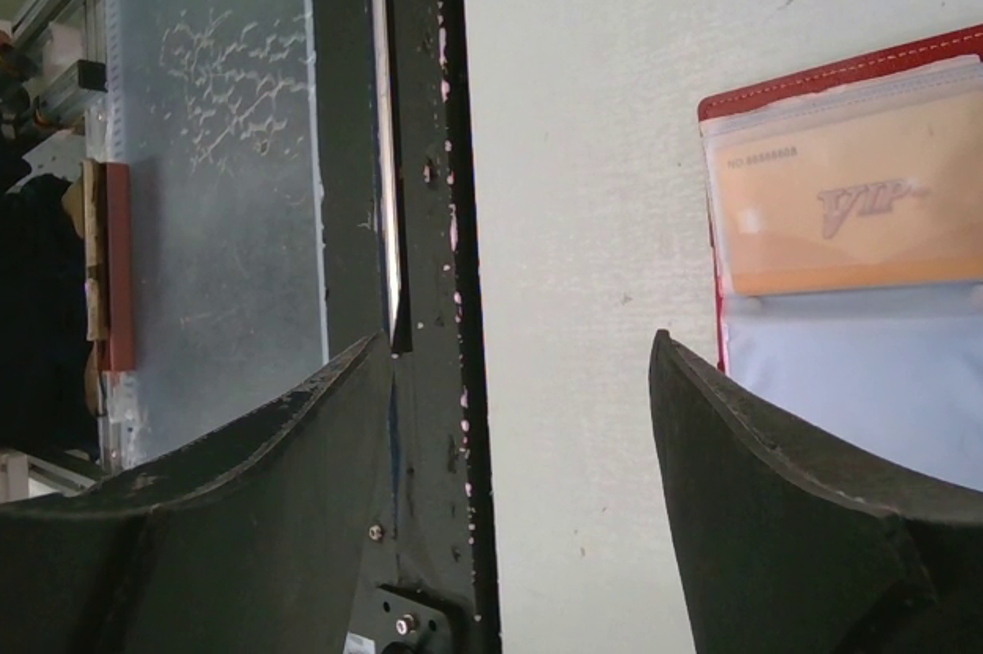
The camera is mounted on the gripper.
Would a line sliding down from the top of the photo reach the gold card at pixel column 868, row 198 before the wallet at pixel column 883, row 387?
yes
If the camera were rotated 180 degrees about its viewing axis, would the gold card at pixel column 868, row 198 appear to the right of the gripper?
no
